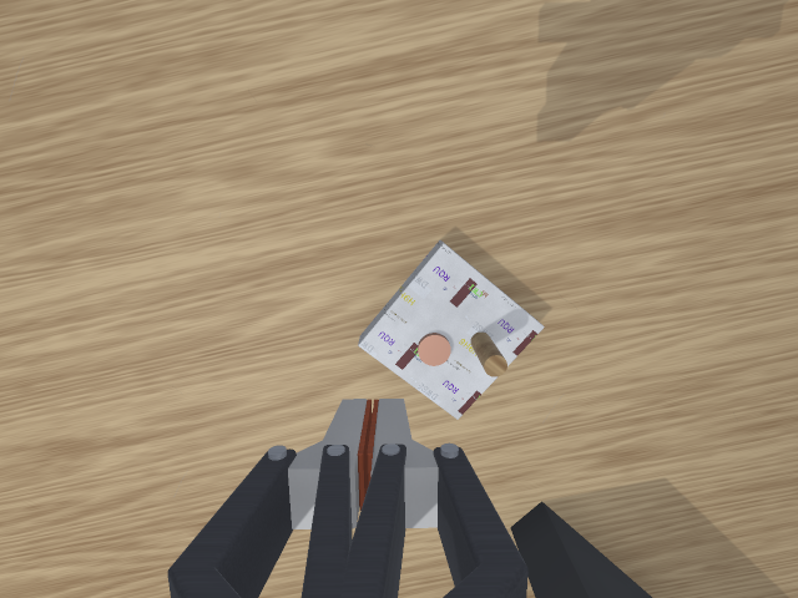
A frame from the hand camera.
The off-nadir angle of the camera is 14°.
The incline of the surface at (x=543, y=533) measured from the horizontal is 90°.
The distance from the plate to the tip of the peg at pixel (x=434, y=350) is 0.6 centimeters.
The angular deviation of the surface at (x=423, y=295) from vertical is 90°.
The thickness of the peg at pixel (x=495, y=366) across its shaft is 1.8 centimeters.
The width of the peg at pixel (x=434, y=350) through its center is 2.9 centimeters.
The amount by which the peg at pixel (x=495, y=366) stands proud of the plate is 5.5 centimeters.
